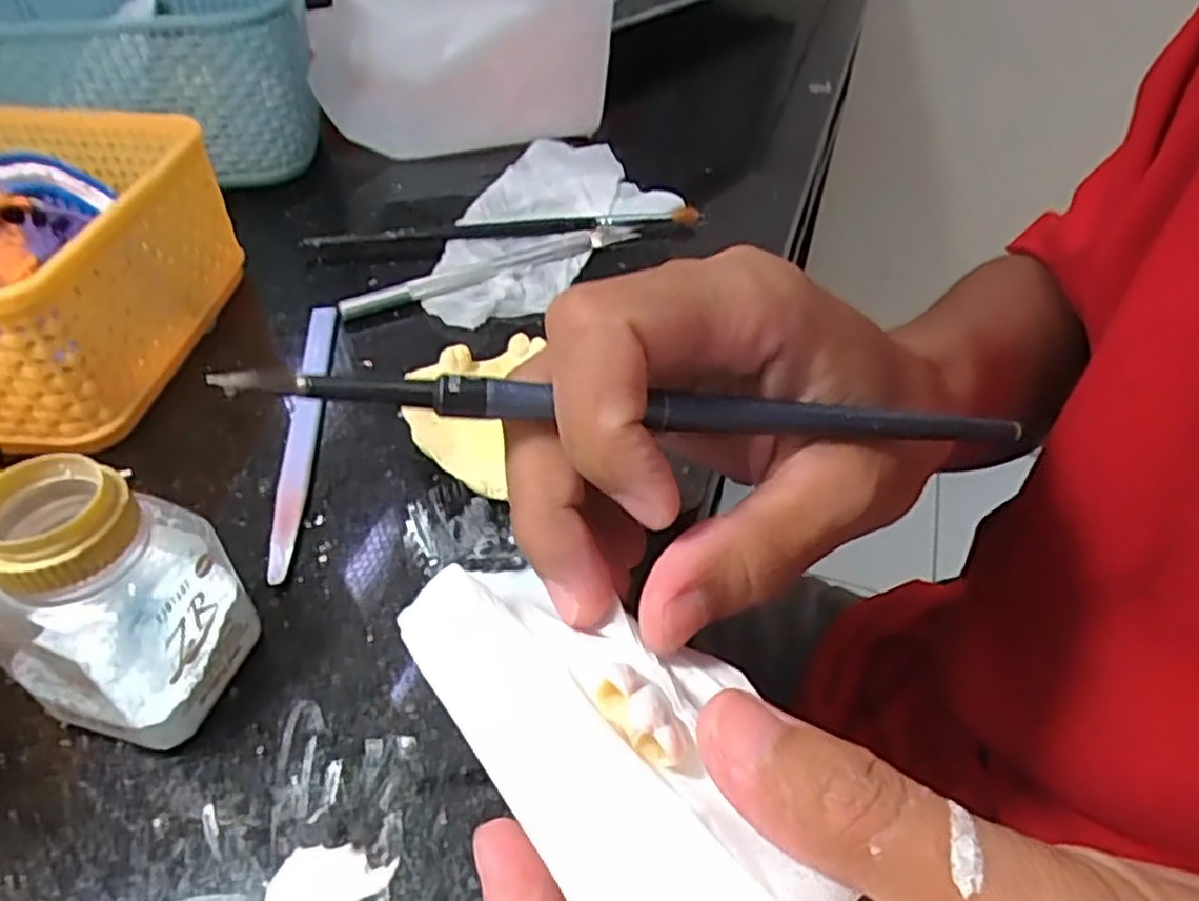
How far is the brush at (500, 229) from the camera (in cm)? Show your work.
Edges: (301, 242), (701, 216)
Real size across the view ≈ 18.8 cm
Apparent size = √((701 − 301)² + (242 − 216)²) = 401 px
Focal length ≈ 770 px
Depth = focal length × real size ÷ apparent size = 770 × 18.8 ÷ 401 = 36.1 cm
